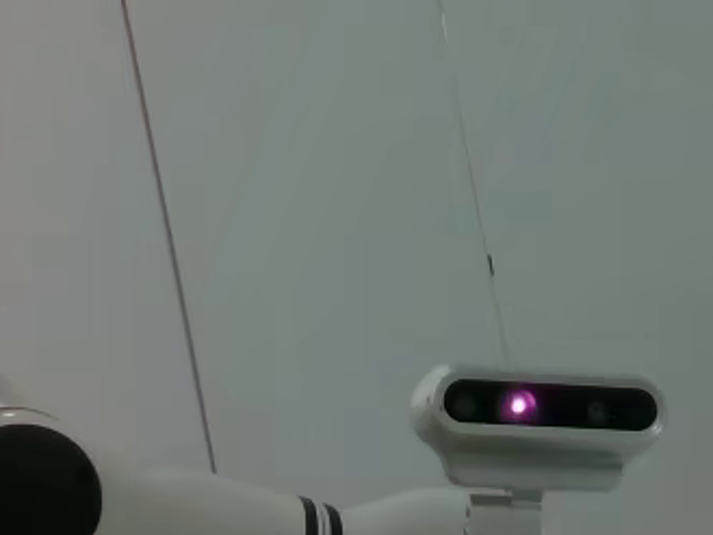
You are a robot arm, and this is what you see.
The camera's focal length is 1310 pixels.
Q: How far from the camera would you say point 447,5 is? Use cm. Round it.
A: 146cm
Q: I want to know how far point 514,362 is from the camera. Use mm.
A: 1423mm
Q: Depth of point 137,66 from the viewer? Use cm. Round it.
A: 151cm
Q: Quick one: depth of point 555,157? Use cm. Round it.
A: 143cm
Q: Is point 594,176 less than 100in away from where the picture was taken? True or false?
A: true
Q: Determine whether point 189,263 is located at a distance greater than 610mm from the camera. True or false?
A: true
